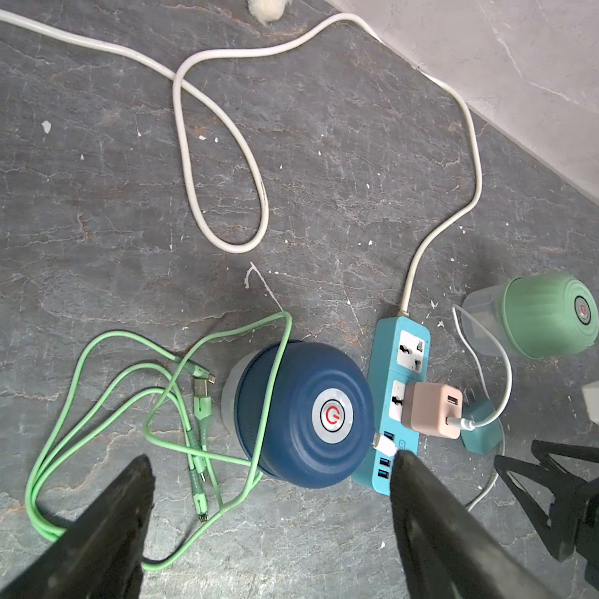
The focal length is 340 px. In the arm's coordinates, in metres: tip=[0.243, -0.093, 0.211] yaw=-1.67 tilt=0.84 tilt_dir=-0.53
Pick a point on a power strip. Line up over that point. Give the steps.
Power strip: pixel (400, 395)
Spot straight below the gripper: (170, 418)
Offset right in the picture ≈ 0.213 m
Offset up in the picture ≈ 0.014 m
Picture right, in the arm's axes = (cos(yaw), sin(yaw)) = (cos(-1.67), sin(-1.67)) = (-0.099, -0.995)
Picture up, in the arm's axes = (-sin(yaw), cos(yaw)) = (0.995, -0.099)
Move = offset right * picture right + offset up * picture up = 0.213 * (-0.099, -0.995) + 0.014 * (0.995, -0.099) = (-0.007, -0.213) m
Goal = tip + move = (0.243, -0.093) + (-0.007, -0.213) = (0.236, -0.306) m
Distance to move = sqrt((-0.007)^2 + (-0.213)^2) = 0.213 m
Lined up already (within 0.02 m)? 0.213 >= 0.02, so no
